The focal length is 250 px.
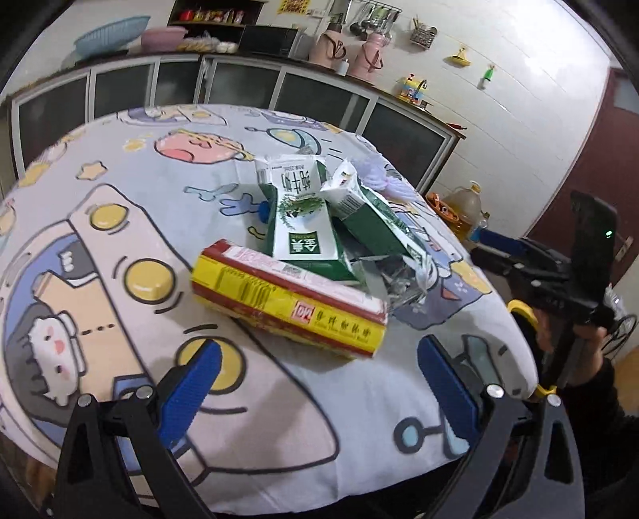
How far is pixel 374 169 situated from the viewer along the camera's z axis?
331mm

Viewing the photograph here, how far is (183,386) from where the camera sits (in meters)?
0.07

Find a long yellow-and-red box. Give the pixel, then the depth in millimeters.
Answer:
[292, 304], 135 millimeters

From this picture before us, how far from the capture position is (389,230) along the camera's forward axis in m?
0.22

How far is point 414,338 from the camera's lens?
21.1cm

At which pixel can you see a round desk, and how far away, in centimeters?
(120, 247), 16.6 centimeters

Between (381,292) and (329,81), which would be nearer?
(381,292)

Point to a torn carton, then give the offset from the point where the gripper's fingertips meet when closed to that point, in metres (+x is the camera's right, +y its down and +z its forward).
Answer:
(372,215), offset (0.050, -0.088, 0.093)

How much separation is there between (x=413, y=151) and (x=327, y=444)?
4.732 feet

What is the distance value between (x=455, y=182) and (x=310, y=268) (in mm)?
1970

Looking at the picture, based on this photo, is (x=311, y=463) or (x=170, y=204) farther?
(x=170, y=204)

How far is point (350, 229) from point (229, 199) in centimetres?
14.2

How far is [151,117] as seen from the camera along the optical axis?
14.61 inches

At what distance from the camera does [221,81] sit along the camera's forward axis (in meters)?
1.21

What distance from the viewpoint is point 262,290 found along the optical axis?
134 mm

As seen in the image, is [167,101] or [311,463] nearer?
[311,463]

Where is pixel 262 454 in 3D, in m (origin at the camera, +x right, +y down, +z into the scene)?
(-0.033, 0.106, 0.111)

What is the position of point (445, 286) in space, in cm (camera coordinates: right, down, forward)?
(16.6, 1.9, 29.4)

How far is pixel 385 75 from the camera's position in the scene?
133.0cm

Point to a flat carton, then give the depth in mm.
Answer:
(304, 223), 219 mm

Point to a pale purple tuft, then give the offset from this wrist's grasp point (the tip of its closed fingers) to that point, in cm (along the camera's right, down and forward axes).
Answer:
[380, 175], offset (9.3, -18.2, 22.0)

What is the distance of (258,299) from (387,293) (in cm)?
11.1
